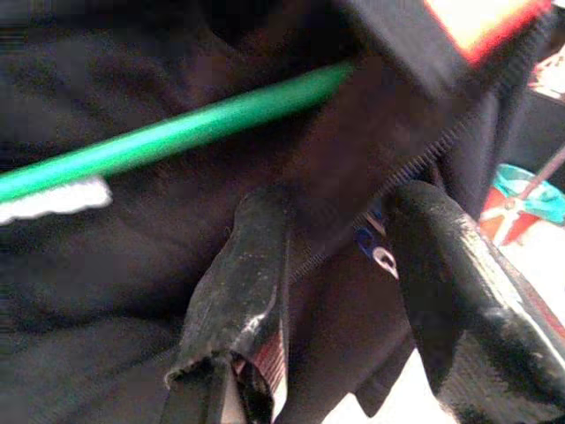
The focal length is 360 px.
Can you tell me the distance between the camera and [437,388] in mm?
63

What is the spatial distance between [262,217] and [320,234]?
0.090 feet

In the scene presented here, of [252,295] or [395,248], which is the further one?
[395,248]

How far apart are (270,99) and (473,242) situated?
56 millimetres

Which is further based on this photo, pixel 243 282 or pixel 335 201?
pixel 335 201

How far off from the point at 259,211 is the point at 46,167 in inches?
2.55

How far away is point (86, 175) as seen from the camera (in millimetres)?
98

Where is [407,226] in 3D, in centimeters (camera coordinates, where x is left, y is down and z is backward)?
(-2.7, 0.4, -7.7)

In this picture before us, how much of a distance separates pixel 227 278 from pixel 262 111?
1.81 inches

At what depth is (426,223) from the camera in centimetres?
7.0

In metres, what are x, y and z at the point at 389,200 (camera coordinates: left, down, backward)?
(-0.025, -0.002, -0.085)

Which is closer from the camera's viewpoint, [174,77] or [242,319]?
[242,319]

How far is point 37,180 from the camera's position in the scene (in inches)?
3.88

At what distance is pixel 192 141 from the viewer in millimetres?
91

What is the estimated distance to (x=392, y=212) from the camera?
0.084 m

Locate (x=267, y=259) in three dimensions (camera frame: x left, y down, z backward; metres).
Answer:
(0.003, 0.009, -0.062)

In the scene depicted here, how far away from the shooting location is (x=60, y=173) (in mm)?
97

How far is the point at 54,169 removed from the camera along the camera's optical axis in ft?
0.318

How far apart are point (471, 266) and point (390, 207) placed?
1.10 inches

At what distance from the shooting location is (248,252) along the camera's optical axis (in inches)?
2.52
